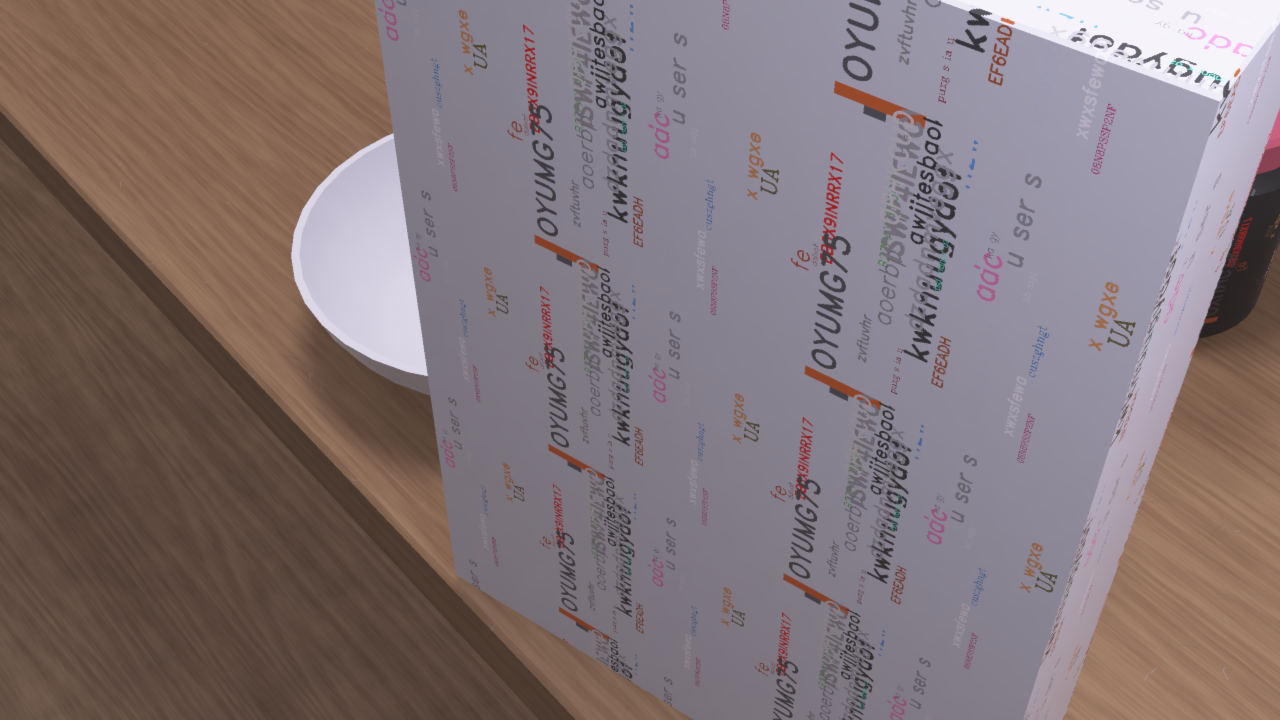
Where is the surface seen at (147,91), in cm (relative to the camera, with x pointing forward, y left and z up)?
(73.8, 23.0, 12.6)

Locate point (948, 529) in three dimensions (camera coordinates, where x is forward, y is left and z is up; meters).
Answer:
(0.368, -0.072, -0.040)

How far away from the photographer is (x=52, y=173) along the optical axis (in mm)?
709

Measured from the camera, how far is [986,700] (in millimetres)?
400

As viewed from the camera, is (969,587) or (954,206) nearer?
(954,206)

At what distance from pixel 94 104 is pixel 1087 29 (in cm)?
56.7

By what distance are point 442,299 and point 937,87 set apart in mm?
187

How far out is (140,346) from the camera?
1890 mm

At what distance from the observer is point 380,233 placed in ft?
2.083

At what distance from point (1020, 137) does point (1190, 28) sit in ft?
0.113

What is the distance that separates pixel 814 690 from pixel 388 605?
1228 mm

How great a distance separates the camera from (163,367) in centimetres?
186.5

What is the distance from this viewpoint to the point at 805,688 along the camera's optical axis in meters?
0.449

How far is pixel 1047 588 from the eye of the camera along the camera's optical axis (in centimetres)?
36.0

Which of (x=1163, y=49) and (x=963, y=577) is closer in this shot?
(x=1163, y=49)

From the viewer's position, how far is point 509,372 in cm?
44.2

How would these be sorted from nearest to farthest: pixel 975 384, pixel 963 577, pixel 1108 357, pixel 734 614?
pixel 1108 357
pixel 975 384
pixel 963 577
pixel 734 614

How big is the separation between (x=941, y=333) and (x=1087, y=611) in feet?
0.400

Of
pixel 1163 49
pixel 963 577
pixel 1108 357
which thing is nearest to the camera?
pixel 1163 49

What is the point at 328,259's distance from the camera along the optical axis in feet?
1.996

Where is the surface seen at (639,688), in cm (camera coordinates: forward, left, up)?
(51.0, 0.0, -10.6)

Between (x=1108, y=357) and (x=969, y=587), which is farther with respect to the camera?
(x=969, y=587)

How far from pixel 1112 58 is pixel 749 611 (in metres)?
0.218
